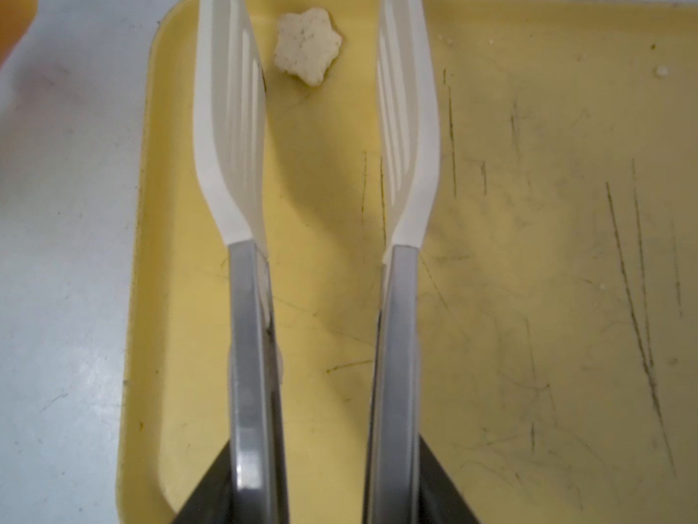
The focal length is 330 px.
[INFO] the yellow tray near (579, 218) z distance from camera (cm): 15
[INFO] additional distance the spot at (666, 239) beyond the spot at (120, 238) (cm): 2
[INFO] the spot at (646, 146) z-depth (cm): 16
